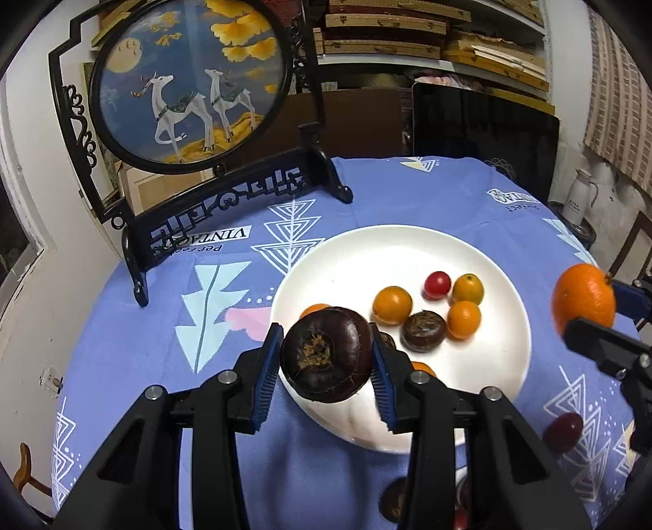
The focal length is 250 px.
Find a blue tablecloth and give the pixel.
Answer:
[163,366]

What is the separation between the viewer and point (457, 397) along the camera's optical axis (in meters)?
0.068

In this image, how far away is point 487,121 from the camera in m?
0.824

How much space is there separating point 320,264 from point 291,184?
0.220m

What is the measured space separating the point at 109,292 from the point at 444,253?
51.7 cm

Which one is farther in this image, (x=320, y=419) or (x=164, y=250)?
(x=164, y=250)

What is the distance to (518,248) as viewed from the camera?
291mm

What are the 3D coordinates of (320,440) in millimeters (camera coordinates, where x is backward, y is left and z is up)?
(-167, 2, -139)

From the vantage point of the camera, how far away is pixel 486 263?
0.245 m

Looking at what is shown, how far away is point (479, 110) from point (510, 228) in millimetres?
895

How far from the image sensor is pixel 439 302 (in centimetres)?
24.6

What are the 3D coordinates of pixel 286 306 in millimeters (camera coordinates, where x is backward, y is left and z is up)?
(-235, 34, -37)

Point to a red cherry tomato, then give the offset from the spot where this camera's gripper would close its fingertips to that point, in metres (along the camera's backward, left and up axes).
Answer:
(437, 284), offset (-0.106, -0.118, 0.017)

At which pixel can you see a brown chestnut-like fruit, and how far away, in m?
(424, 331), 0.200 m

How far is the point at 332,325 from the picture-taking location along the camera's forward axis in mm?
100

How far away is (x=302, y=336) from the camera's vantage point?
10.3 centimetres

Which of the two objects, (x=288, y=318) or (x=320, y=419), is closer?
(x=320, y=419)

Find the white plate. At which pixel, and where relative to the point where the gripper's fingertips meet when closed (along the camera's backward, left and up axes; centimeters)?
(494, 353), offset (-5.9, -16.7, -4.8)

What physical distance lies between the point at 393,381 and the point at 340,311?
0.037 m

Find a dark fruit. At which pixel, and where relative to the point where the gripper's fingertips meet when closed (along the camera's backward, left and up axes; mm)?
(326, 354), offset (36, -2, 0)

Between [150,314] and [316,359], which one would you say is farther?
[150,314]

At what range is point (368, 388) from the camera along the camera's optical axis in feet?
0.625
